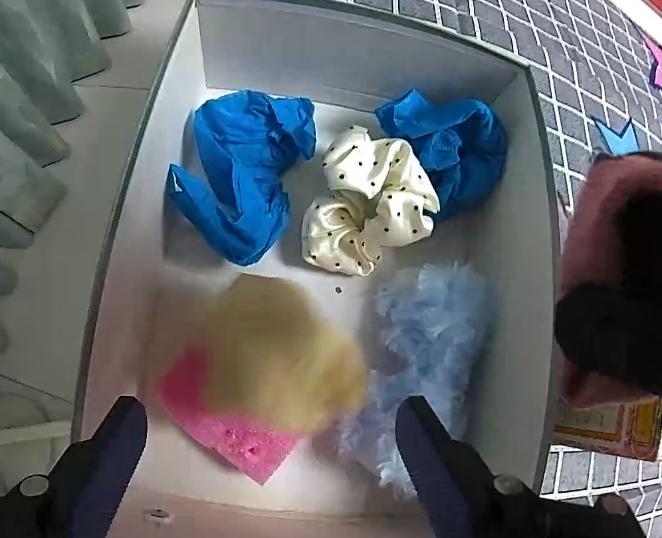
Of pixel (342, 251) and pixel (4, 143), the camera is farther from pixel (4, 143).
The picture puts pixel (262, 66) at a depth of 9.5 inches.
Of pixel (495, 187) and pixel (458, 513), the more remote from the camera is pixel (495, 187).
Pixel (4, 143) lies at a distance from pixel (495, 187) of about 28.1 inches.
The estimated depth of pixel (46, 78) from the camera is 24.6 inches.
Pixel (532, 6) appears at a camera distance of 14.7 inches.
